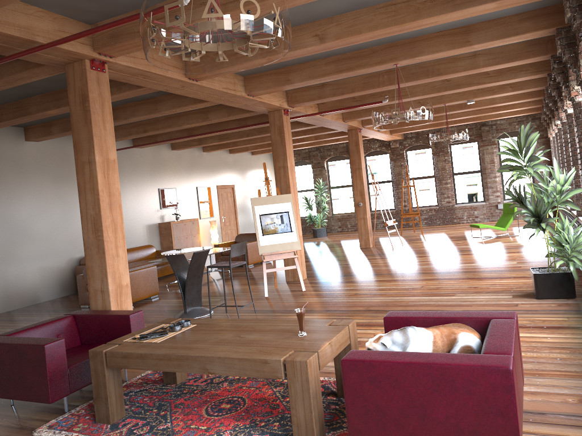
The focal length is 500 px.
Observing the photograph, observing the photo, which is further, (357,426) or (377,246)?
(377,246)

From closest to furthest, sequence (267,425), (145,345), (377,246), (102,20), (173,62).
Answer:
(173,62) → (267,425) → (145,345) → (102,20) → (377,246)

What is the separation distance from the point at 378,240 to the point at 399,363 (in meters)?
12.0

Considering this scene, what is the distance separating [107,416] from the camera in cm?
360

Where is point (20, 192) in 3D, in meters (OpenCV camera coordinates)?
(-5.11, -0.05, 9.52)

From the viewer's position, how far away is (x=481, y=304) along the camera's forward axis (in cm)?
597

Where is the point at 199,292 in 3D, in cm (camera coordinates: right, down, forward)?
(-131, 140, 718)

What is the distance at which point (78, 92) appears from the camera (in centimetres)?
504

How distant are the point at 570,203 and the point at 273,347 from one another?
4.07 metres

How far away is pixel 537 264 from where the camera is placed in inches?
322

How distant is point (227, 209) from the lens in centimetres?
1591

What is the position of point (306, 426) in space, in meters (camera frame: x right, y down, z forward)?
(0.09, 1.35, 2.93)

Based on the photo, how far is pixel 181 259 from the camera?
7216 millimetres

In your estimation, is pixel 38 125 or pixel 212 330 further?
pixel 38 125

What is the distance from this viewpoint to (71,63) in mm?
5059

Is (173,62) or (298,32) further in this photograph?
(298,32)

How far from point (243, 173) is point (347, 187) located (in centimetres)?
393

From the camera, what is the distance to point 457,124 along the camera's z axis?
578 inches

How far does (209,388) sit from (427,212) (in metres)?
14.0

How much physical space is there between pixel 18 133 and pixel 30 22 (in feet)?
19.8

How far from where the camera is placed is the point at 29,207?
380 inches

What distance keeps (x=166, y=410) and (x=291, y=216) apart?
4.79 metres

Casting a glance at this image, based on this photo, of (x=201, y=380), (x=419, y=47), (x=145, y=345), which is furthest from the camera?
(x=419, y=47)
